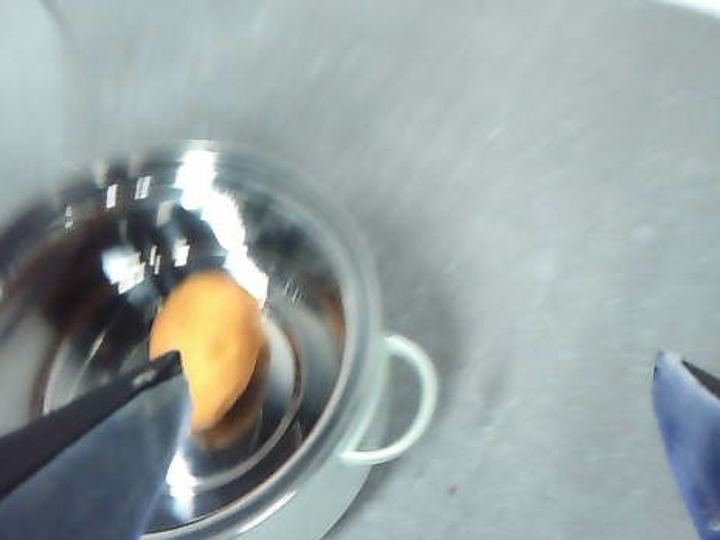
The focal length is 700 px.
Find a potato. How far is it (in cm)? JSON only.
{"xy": [207, 345], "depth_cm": 40.3}
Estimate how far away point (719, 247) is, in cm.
56.8
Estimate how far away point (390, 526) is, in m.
0.460
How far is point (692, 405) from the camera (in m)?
0.113
